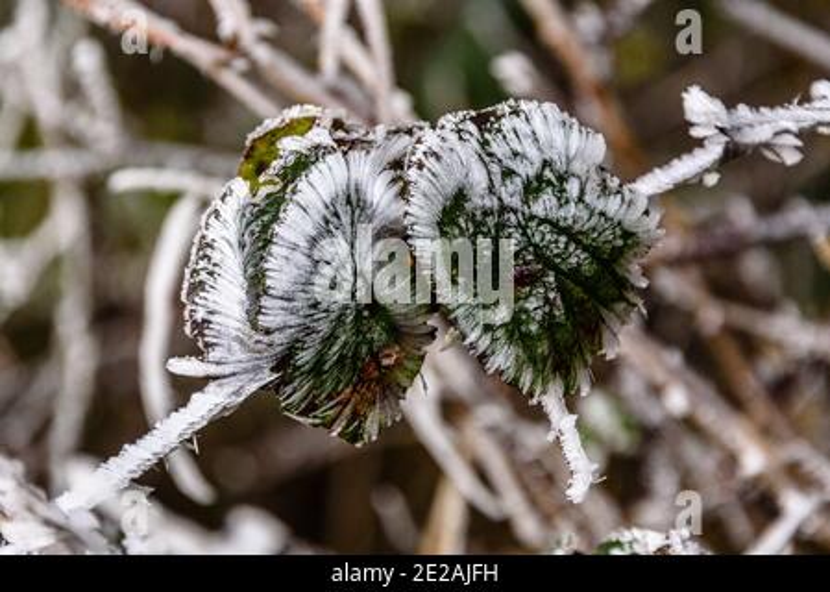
### Looking at the picture, what's the actual width of the frozen twig located at x=161, y=332, in inches? Tell me briefly.
0.2 inches

### Distance, the frost-covered leaf located at x=344, y=322 to the frozen twig located at x=161, y=332, in inches? Tell me briefly.
I get 5.1 inches.

### what is distance of the frozen twig located at x=161, y=332 to the camera
Give it in inches. Tell me briefly.
12.8 inches, roughly.

### What distance separates the frost-covered leaf located at x=344, y=322 from the camera, in inches? Tell me briefly.
Depth: 7.9 inches.

